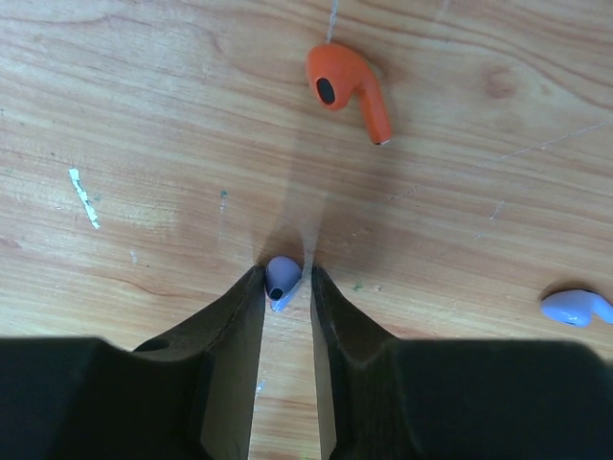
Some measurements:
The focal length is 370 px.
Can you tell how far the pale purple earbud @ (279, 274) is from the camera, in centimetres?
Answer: 14.2 cm
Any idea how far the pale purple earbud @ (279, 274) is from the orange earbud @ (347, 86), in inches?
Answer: 3.0 in
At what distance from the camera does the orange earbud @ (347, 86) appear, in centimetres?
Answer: 8.9 cm
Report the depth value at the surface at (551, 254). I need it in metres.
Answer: 0.136 m
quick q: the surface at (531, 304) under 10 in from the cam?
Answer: yes
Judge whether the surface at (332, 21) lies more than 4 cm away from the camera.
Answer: yes
